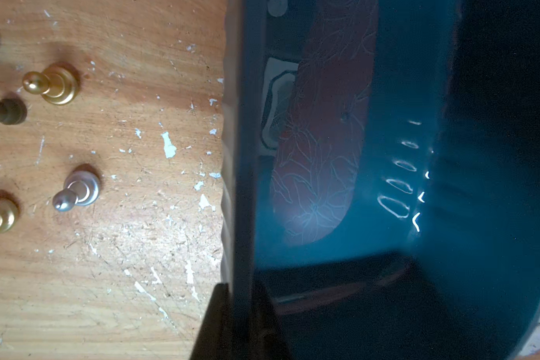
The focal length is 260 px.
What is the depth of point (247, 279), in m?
0.08
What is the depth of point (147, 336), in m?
0.23
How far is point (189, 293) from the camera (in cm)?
23.2
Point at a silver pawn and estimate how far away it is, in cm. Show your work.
Position in the image: (80, 192)
Opposite edges: (65, 211), (92, 173)
Span in the image = √((92 - 65)² + (211 - 173)²) = 47 px
Physical span ≈ 3.3 cm
Depth = focal length × physical span / span in the image = 260 × 3.3 / 47 = 18.3 cm
